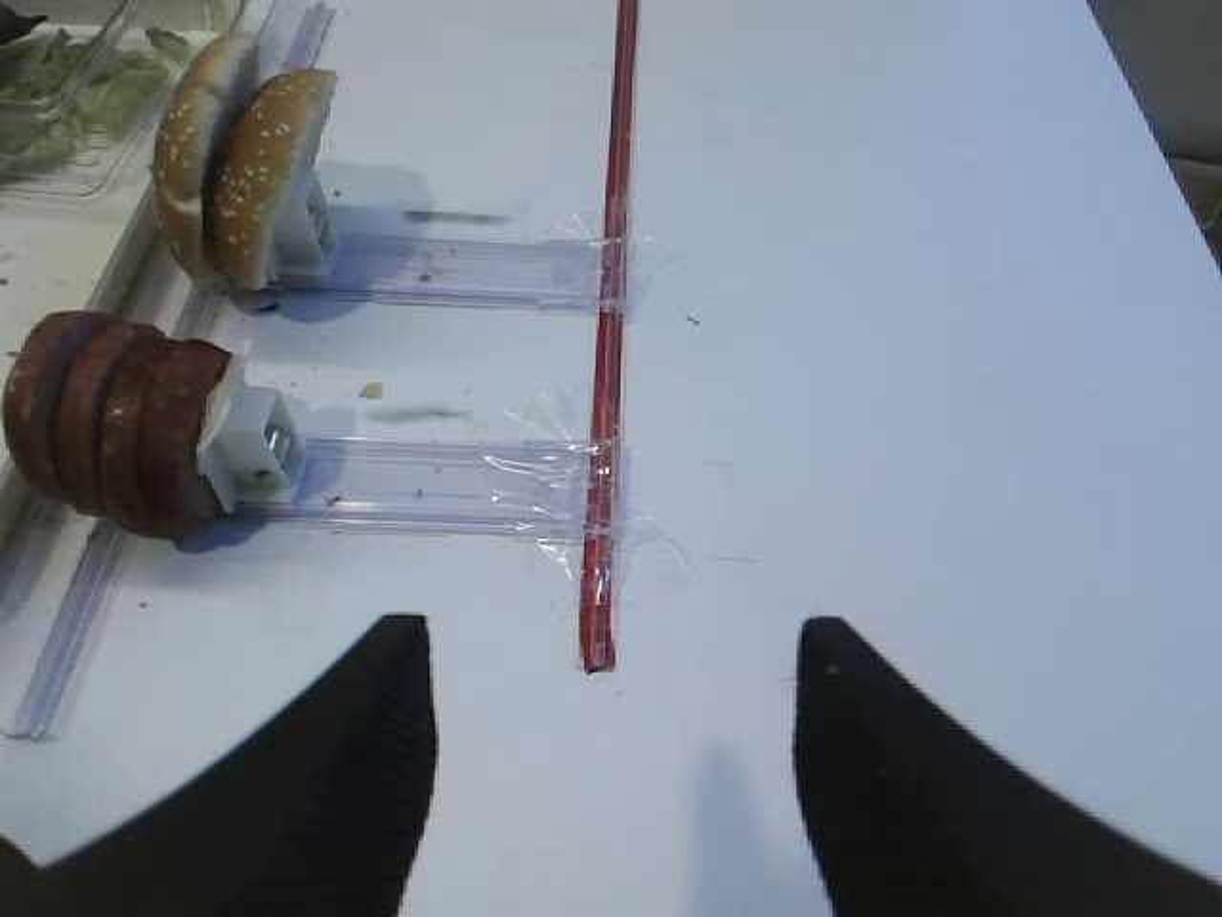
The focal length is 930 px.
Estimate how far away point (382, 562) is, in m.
0.317
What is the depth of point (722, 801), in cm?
27.6
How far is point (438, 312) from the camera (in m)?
0.386
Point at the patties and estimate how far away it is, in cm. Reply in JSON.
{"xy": [111, 421], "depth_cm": 27.8}
